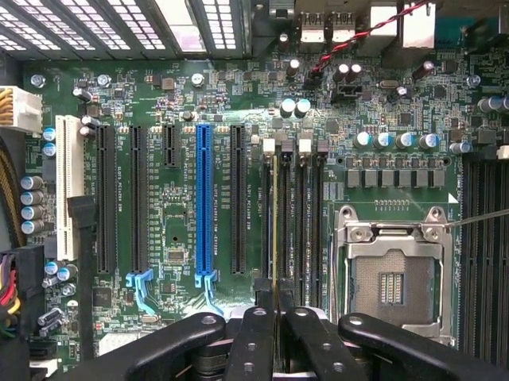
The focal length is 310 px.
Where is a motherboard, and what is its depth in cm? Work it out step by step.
Position in the image: (231, 176)
Edge pixels: (43, 216), (461, 198)
Apparent span = √((461 - 43)² + (216 - 198)²) = 418 px
Real span ≈ 26.3 cm
Distance = focal length · real span / apparent span = 310 · 26.3 / 418 = 19.5 cm
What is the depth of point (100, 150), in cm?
18.5
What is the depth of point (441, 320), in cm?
19.2
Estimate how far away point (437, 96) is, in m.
0.192
